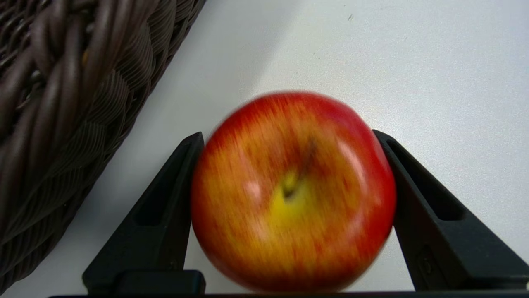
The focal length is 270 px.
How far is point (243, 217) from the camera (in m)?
0.076
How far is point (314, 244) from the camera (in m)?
0.073
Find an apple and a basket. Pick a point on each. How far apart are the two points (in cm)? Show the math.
Apple: pixel (292, 187), depth: about 7.9 cm
Basket: pixel (89, 49), depth: about 5.8 cm
Offset across the image: about 5.7 cm
Depth offset = 7.9 - 5.8 = 2.1 cm
Straight-line distance = sqrt(offset across the image^2 + depth offset^2) = sqrt(5.7^2 + 2.1^2) = 6.1 cm
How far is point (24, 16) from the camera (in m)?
0.151
